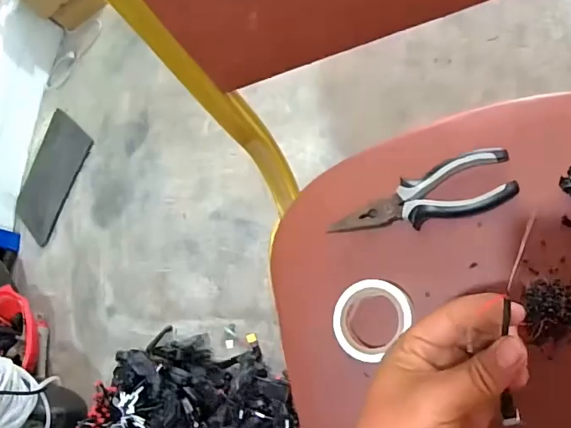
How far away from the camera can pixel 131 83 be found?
4.385 feet

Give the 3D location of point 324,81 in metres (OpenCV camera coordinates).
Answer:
(0.069, -0.261, 1.010)

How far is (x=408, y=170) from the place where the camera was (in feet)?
1.359

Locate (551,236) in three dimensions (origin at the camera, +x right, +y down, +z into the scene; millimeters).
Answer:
(203, 17, 359)

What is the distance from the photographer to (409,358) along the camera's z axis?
275 mm

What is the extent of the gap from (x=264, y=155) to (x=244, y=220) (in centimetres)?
51.4

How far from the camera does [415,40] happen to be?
94.5cm

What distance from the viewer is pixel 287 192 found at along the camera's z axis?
54.2cm

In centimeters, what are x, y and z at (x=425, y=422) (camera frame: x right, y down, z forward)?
(6.6, 10.8, 24.4)

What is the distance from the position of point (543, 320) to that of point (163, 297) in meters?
0.921

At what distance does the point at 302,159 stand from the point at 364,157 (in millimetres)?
545

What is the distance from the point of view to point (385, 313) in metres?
0.403

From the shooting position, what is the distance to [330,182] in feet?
1.490

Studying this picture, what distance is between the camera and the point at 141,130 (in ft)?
4.168

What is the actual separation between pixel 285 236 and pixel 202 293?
0.632 meters

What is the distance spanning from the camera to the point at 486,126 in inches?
15.61
